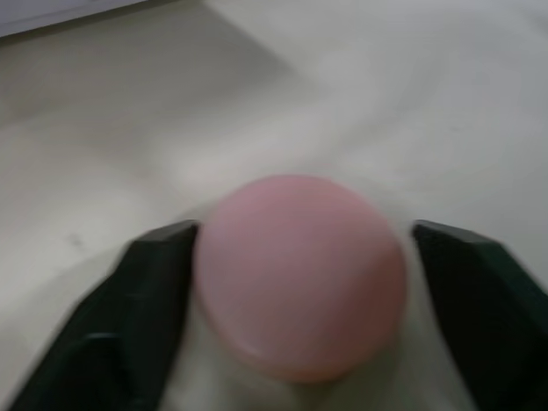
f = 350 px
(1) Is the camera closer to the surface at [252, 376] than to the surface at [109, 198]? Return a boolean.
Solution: True
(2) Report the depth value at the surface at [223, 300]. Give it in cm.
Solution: About 7.8 centimetres.
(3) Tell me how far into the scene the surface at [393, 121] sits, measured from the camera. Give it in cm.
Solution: About 14.7 centimetres.
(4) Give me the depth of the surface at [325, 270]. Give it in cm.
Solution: About 8.3 centimetres.
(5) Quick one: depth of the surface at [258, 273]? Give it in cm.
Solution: About 8.3 centimetres.
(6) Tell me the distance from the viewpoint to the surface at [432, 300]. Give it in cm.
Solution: About 9.2 centimetres.
